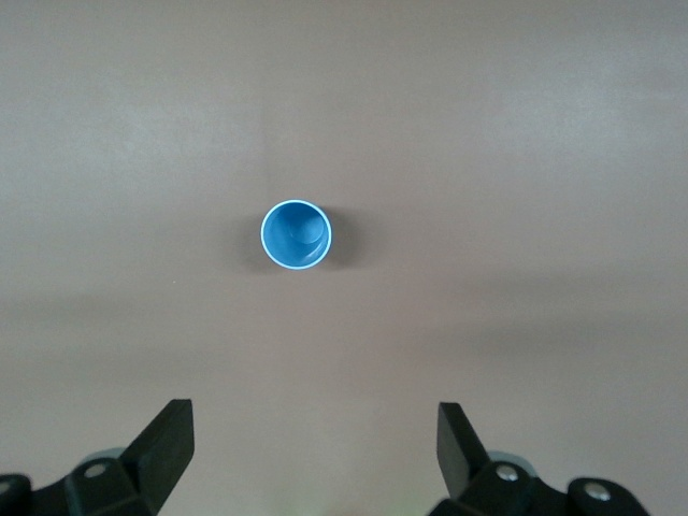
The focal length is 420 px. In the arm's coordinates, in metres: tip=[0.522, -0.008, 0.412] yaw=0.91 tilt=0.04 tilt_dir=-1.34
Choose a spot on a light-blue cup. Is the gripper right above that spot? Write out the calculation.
Light-blue cup: pixel (295, 230)
Spot straight below the gripper: (343, 259)
Gap right in the picture ≈ -0.065 m
Gap up in the picture ≈ 0.041 m
Picture right, in the arm's axes = (cos(yaw), sin(yaw)) = (cos(0.91), sin(0.91)) = (0.614, 0.790)
Picture up, in the arm's axes = (-sin(yaw), cos(yaw)) = (-0.790, 0.614)
Move = gap right * picture right + gap up * picture up = -0.065 * (0.614, 0.790) + 0.041 * (-0.790, 0.614) = (-0.072, -0.026) m
Target = tip + move = (0.522, -0.008) + (-0.072, -0.026) = (0.450, -0.034) m
Distance to move = sqrt((-0.072)^2 + (-0.026)^2) = 0.077 m
Lined up (within 0.02 m)? 0.077 >= 0.02, so no
